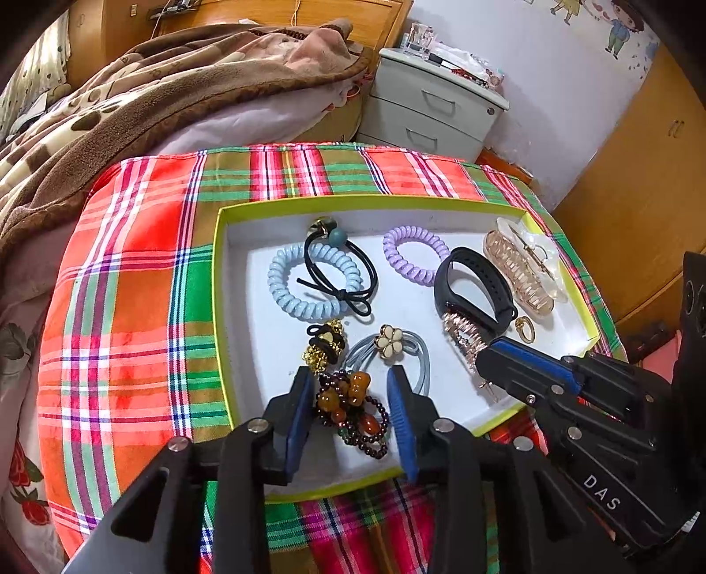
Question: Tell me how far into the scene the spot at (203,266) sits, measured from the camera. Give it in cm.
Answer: Depth: 15.2 centimetres.

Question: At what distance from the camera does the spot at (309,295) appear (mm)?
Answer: That's 157 millimetres.

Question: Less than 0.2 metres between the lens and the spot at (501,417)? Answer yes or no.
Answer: Yes.

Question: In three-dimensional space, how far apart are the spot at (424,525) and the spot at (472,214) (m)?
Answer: My estimate is 0.234 metres.

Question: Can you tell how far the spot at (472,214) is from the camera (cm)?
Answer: That's 21.3 centimetres.

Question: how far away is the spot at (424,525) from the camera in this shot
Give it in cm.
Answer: It's 10.4 centimetres away.

